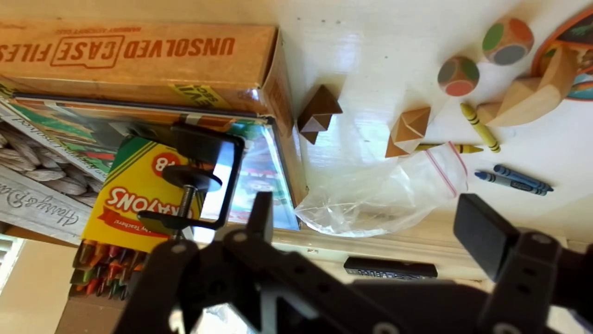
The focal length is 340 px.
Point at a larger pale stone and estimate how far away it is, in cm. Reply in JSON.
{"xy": [533, 94], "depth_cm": 21.8}
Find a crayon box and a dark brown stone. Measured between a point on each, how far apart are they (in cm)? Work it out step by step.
Crayon box: at (135, 200), depth: about 25.5 cm
Dark brown stone: at (320, 111), depth: about 27.6 cm
Difference in the image plane: about 15.7 cm
Depth difference = 27.6 - 25.5 = 2.1 cm
Distance = sqrt(difference in the image plane^2 + depth difference^2) = sqrt(15.7^2 + 2.1^2) = 15.8 cm
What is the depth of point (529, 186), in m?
0.364
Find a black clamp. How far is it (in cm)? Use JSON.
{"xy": [231, 181], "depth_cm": 24.3}
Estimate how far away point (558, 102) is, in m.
0.219
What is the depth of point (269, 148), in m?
0.257
